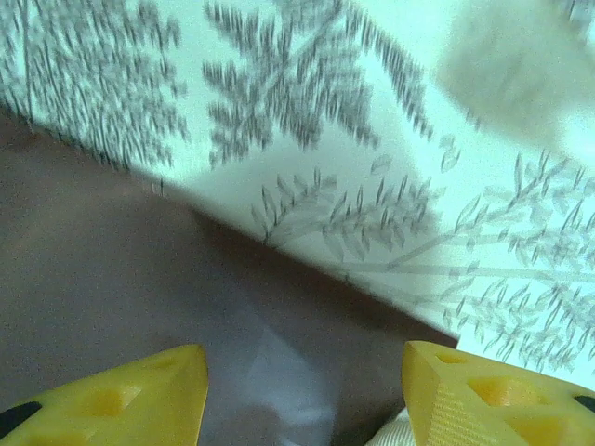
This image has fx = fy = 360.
### Out of the point at [469, 332] and the point at [310, 56], which is closer in?
The point at [310, 56]

### Distance of the point at [469, 361] from the lens? A rough figure will do.
8 cm

### Along the viewing direction, how far away is the point at [332, 318]? A rough figure will do.
11 cm

### From where this photo was taken, how far away is the point at [249, 352]? A rough figure will do.
11 cm

### How far away from the viewer does the point at [310, 209] sit? A rough figure will do.
9 cm

### The point at [455, 327] closer than 7 cm to the lens? Write 1 for yes and 0 for no.
0

### Q: distance between the point at [249, 352] and the point at [332, 318]? A rough figure will do.
3 cm

